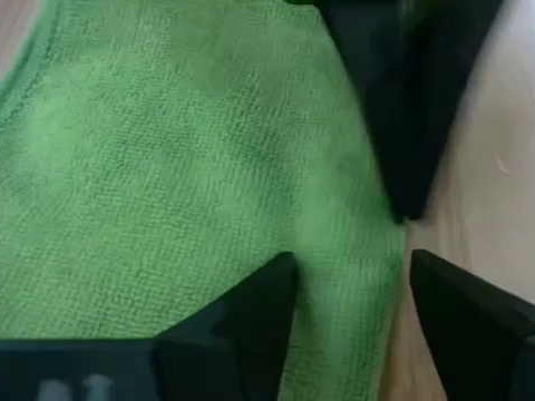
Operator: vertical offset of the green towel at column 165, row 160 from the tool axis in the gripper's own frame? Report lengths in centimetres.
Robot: 2.7 cm up.
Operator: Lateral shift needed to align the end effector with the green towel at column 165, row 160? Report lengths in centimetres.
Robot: 6.3 cm to the left.
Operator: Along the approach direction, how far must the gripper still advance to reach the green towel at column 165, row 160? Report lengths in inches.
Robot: Roughly 1.0 in.
